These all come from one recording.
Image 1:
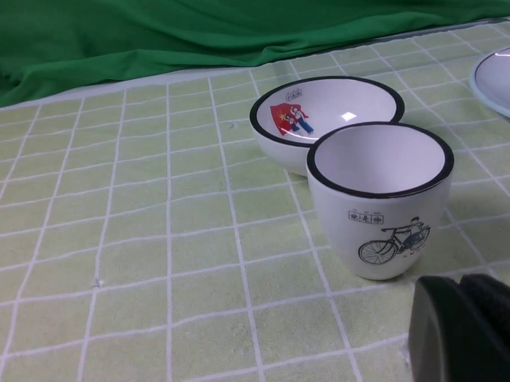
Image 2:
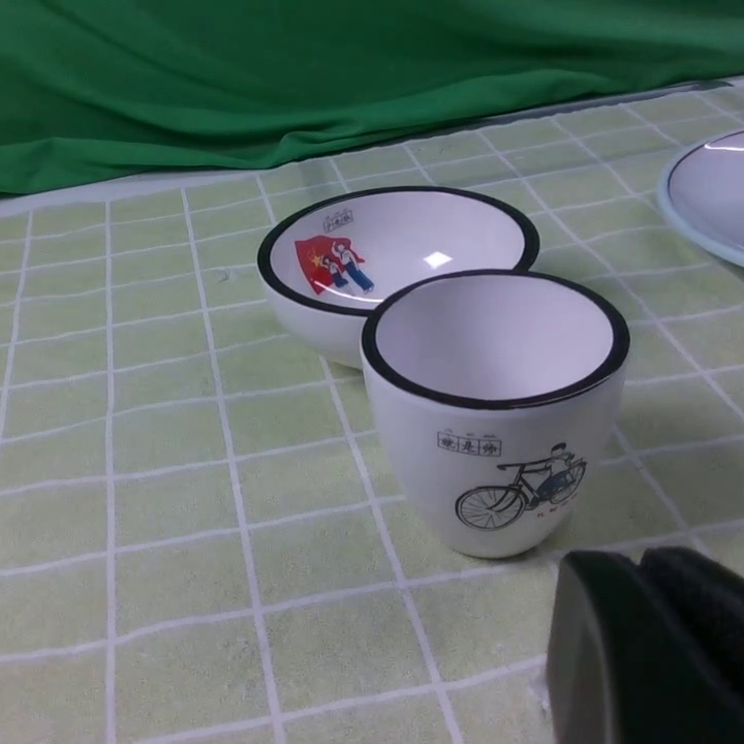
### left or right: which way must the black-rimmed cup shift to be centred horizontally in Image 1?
Left

